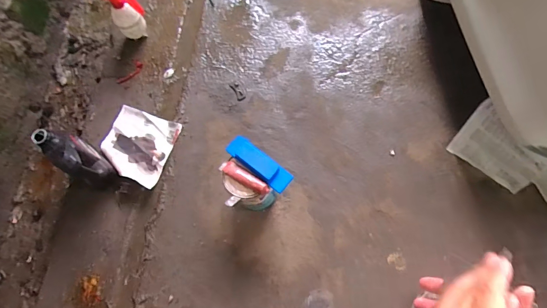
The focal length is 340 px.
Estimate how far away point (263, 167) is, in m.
1.043
